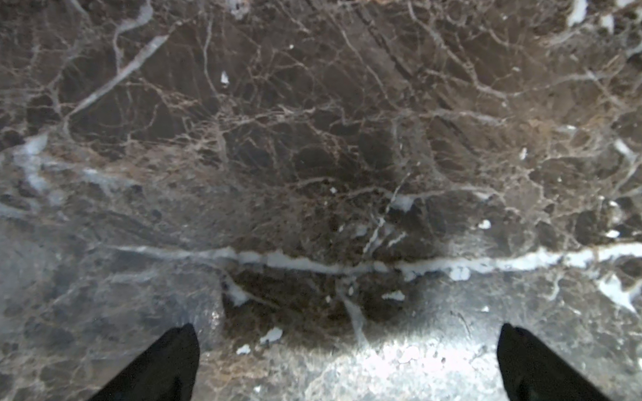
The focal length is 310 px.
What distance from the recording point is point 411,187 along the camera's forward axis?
119 mm

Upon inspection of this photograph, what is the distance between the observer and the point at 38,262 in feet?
0.41

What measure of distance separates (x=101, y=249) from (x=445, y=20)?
154mm

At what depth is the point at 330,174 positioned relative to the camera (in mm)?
119

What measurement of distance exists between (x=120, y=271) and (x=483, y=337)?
142 mm

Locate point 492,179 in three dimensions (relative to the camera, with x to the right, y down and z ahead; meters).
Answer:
(0.069, -0.008, 0.117)

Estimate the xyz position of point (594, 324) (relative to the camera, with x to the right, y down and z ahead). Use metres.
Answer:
(0.113, 0.047, 0.122)

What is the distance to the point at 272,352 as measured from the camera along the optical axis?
12.7 centimetres

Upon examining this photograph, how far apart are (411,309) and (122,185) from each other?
118 mm

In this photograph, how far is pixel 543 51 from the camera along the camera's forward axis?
4.39 inches

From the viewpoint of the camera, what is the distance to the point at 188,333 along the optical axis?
0.328ft

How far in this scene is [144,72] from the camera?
0.12 metres

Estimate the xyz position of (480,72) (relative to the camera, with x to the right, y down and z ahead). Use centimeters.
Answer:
(6.4, -4.8, 11.3)

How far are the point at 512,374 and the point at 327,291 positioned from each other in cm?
6.5

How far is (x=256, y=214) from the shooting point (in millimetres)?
122

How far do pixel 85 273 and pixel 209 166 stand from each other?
0.06 meters

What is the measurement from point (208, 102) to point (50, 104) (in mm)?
57

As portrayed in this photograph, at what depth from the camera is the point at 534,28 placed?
11.1 cm
